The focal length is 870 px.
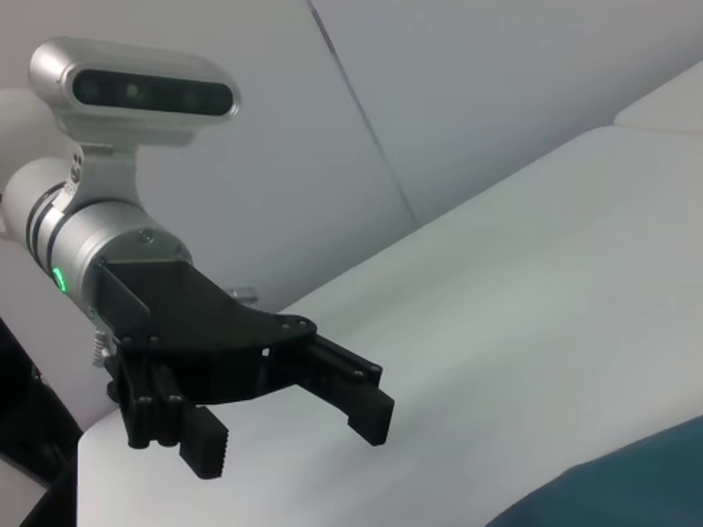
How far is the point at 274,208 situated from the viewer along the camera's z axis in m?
0.928

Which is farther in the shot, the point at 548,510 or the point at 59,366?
the point at 59,366

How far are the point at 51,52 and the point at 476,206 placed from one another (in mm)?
512

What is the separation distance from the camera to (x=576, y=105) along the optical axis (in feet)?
3.123

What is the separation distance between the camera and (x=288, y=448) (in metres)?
0.627

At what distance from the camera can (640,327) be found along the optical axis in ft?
1.729

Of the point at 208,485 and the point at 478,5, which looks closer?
the point at 208,485

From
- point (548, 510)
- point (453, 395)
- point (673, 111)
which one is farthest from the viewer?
point (673, 111)

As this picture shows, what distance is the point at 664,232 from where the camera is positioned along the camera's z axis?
2.031ft

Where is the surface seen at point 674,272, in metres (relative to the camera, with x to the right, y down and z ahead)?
(0.209, 0.006, 0.564)

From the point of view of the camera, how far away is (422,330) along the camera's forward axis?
0.679 metres

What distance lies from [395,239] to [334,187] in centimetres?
9.0

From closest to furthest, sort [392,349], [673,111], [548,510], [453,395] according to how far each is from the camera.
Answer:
[548,510]
[453,395]
[392,349]
[673,111]

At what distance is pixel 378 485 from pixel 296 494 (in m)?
0.067

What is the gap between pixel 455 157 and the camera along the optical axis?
3.105 feet

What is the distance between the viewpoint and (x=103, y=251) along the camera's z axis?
453 mm

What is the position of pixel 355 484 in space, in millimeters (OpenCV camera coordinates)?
(2, 136, 535)

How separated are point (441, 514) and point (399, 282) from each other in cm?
34.3

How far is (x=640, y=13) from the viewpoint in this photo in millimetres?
934

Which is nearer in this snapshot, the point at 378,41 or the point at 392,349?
the point at 392,349

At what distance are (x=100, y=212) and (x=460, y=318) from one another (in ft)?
0.962

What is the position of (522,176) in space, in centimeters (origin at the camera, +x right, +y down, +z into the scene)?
(17.0, -8.7, 87.1)

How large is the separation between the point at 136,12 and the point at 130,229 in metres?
0.447
